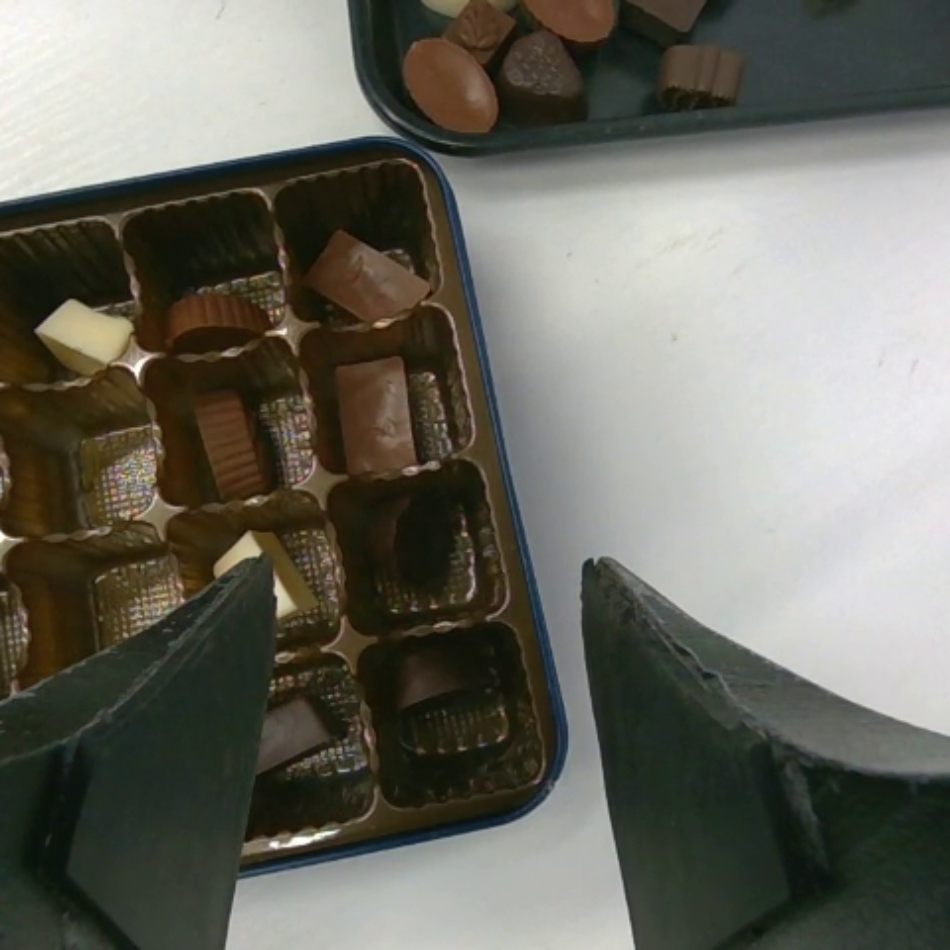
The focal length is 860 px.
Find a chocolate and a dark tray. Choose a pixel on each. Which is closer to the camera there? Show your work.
Chocolate: pixel (361, 278), depth ≈ 25.8 cm
Dark tray: pixel (850, 58), depth ≈ 29.8 cm
Depths: 25.8 < 29.8
Closer to the camera: chocolate
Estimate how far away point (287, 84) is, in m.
0.296
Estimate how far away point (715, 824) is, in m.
0.079
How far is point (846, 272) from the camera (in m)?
0.285
